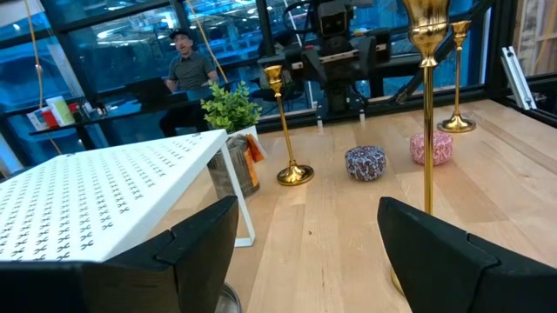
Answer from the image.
Does the direction the gripper faces take it within 50 millimetres of the gold candle stick holder located at (433,31)? Answer: No
How far off are the gripper fingertips from the tall shiny gold metal candlestick located at (297,174)? Answer: 391 millimetres
